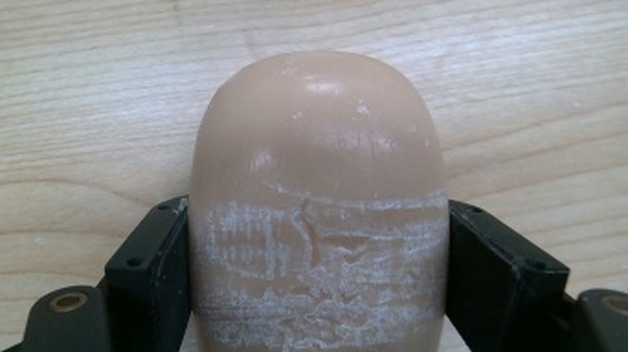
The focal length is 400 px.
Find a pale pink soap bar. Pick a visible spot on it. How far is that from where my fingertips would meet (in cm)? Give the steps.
Where the fingertips would meet: pixel (309, 227), depth ~ 11.2 cm
Pale pink soap bar: pixel (320, 219), depth ~ 6.7 cm
Forward = object depth - fingertip depth = 6.7 - 11.2 = -4.5 cm
Right of the fingertips ~ -0.2 cm
Down from the fingertips ~ -0.2 cm
Straight-line distance = sqrt(forward**2 + right**2 + down**2) = sqrt((-4.5)**2 + (-0.2)**2 + (-0.2)**2) = 4.5 cm
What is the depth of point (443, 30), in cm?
10.6
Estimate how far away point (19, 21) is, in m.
0.106
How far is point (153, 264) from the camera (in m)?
0.066
